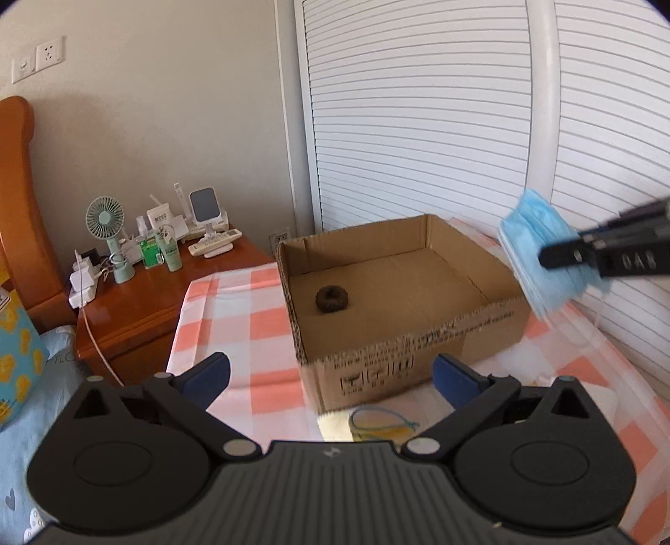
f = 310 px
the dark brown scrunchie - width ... 40 mm
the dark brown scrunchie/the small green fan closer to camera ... The dark brown scrunchie
